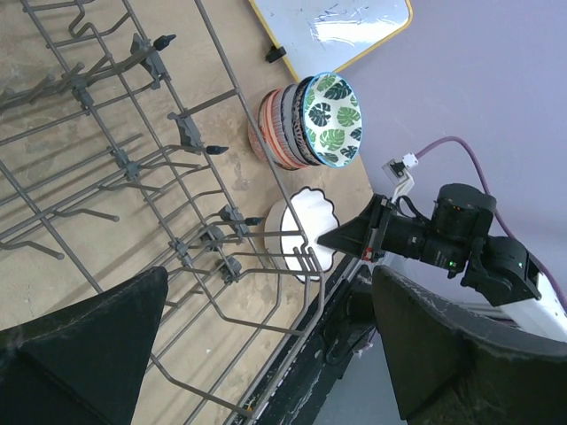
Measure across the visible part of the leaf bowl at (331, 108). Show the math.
True size ≈ 12.1 cm
Edges: (332, 73), (332, 166)
Apparent size = 166 − 73 = 93 px
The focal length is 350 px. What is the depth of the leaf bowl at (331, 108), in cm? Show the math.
Distance from the camera = focal length × true size / apparent size = 350 × 12.1 / 93 = 45.5 cm
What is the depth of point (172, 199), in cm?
41.5
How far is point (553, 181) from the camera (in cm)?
63.8
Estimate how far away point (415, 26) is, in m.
0.621
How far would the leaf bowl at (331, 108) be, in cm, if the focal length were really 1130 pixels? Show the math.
Distance from the camera = focal length × true size / apparent size = 1130 × 12.1 / 93 = 147.0 cm
